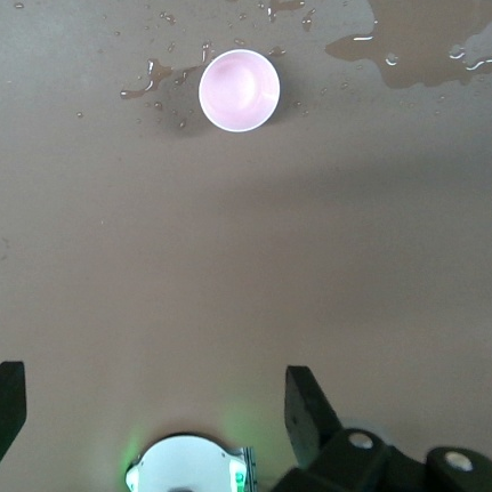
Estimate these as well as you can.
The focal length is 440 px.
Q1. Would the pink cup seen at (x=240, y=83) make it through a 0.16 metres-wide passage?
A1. yes

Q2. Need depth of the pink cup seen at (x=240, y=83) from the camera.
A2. roughly 0.48 metres

